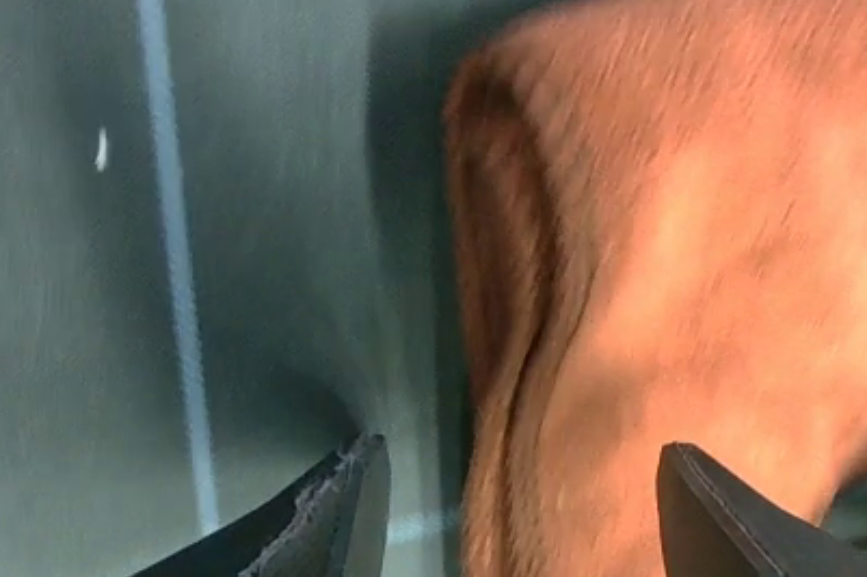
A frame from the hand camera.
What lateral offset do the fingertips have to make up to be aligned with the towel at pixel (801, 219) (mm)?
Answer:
54 mm right to line up with the towel at pixel (801, 219).
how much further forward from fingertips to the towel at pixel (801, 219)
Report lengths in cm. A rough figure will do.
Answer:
Something like 4 cm.
